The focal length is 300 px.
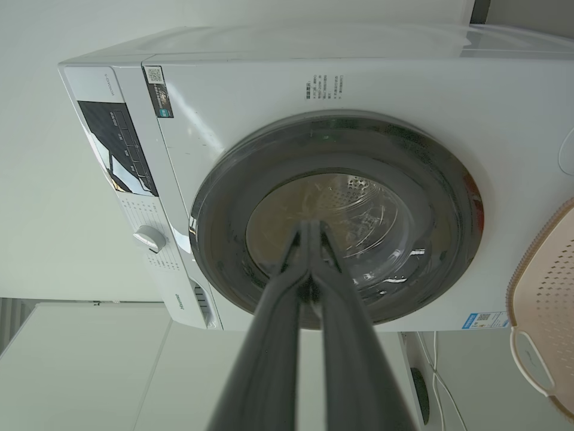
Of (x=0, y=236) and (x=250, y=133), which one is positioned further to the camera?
(x=0, y=236)

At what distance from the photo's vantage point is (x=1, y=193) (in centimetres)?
122.0

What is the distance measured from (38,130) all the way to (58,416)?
106.7cm

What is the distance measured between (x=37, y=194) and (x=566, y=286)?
5.509 ft

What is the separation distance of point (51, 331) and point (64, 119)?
3.490 feet

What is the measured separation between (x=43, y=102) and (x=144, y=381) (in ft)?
3.615

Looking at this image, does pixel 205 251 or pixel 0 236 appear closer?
pixel 205 251

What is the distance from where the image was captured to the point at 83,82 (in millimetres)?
408

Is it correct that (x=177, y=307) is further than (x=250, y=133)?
Yes

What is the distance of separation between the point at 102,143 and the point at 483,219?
607 millimetres

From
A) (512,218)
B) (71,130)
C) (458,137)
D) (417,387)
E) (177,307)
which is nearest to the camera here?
(458,137)

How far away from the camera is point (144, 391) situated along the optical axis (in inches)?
47.33

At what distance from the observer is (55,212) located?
49.68 inches

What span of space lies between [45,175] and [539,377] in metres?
1.564

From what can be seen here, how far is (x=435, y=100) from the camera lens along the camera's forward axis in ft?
1.232

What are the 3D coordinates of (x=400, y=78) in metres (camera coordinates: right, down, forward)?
(0.143, -0.175, 0.363)

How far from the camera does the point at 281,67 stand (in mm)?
365

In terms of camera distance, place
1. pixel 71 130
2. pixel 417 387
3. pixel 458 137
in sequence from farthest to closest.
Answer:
pixel 417 387
pixel 71 130
pixel 458 137

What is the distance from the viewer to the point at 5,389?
48.19 inches

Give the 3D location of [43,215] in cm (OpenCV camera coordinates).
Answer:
(-102.2, -0.2, 127.4)

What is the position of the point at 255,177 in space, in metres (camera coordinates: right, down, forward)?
(-0.045, -0.055, 0.427)

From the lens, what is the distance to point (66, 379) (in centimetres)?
126.0

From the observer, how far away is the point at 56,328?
147.6 cm
